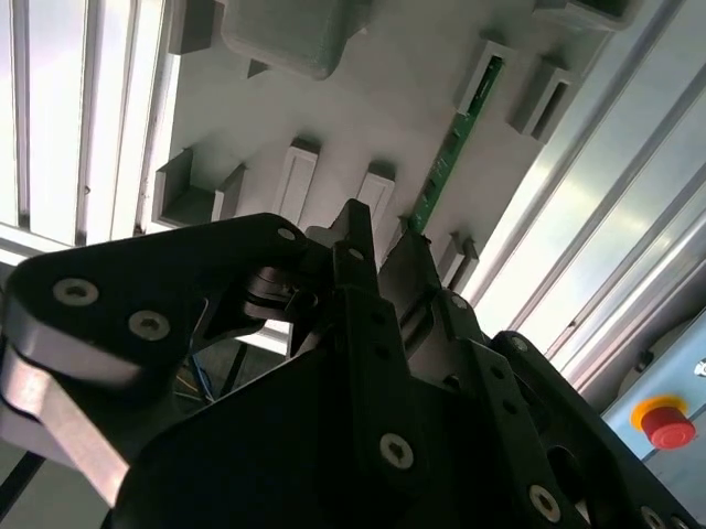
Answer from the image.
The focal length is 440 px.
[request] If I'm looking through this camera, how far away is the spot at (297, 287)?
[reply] 11.2 cm
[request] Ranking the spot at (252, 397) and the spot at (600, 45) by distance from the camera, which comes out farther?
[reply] The spot at (600, 45)
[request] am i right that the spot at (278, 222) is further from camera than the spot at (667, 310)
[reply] No
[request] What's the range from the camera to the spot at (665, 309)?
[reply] 30.8 cm
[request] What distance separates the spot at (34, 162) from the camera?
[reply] 28.3 cm
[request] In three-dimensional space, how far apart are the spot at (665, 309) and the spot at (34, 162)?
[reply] 44.3 cm
